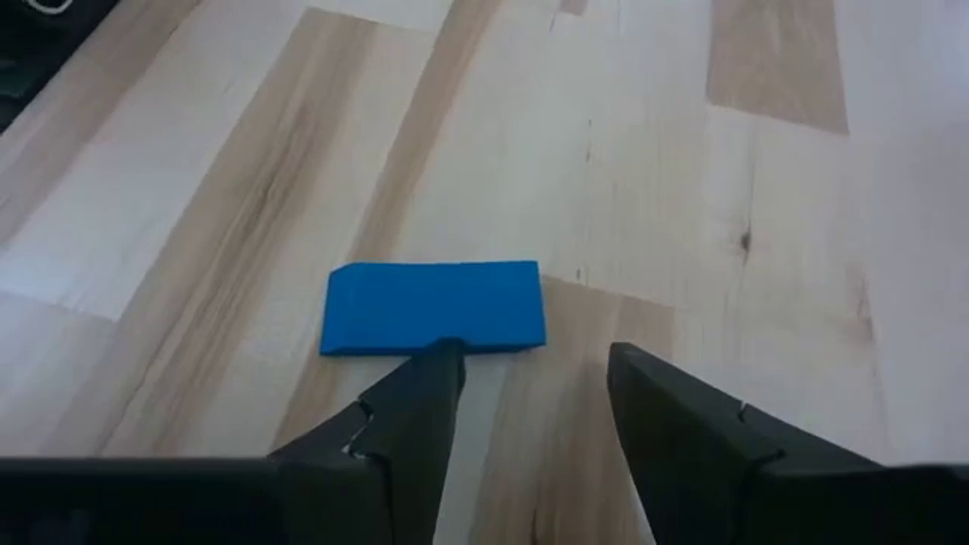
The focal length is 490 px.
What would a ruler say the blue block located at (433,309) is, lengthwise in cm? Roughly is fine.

4

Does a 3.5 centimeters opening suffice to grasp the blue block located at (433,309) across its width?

yes

